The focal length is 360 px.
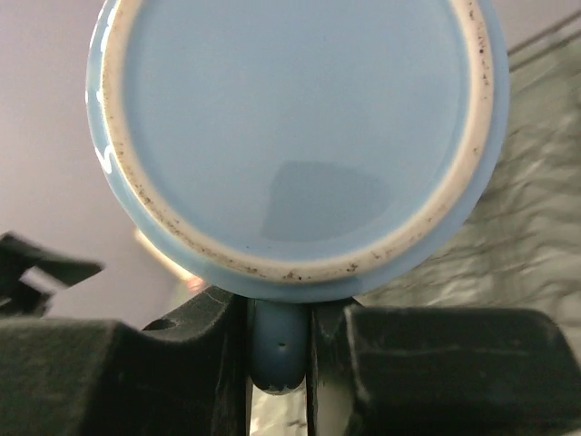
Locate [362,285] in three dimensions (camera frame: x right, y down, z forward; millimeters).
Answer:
(15, 16, 83)

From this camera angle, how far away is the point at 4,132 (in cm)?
73.1

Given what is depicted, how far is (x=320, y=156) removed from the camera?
0.081m

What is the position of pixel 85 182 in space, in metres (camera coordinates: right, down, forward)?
(-0.489, -0.077, 0.818)

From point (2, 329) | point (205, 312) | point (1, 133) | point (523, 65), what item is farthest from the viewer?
point (1, 133)

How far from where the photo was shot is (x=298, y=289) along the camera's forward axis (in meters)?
0.082

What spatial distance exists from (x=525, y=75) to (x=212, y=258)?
17.59 inches

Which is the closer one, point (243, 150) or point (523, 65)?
point (243, 150)

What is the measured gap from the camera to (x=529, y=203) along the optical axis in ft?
1.094

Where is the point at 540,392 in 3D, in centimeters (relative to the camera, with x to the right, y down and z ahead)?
(2.1, 1.6, 3.1)

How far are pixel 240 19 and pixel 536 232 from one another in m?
0.334

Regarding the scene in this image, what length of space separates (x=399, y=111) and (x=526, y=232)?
310 millimetres

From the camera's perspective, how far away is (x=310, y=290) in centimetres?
8.2

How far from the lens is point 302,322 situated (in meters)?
0.090

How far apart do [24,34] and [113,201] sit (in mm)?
379

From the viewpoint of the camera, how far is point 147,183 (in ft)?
0.267

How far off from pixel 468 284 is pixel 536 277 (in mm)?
59

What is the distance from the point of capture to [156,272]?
3.042 ft

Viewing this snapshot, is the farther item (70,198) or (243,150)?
(70,198)

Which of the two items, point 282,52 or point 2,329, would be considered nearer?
point 2,329

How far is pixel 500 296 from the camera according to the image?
0.319m

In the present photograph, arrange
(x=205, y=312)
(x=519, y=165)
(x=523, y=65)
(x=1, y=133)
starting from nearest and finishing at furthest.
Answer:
(x=205, y=312) < (x=519, y=165) < (x=523, y=65) < (x=1, y=133)

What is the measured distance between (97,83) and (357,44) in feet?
0.201
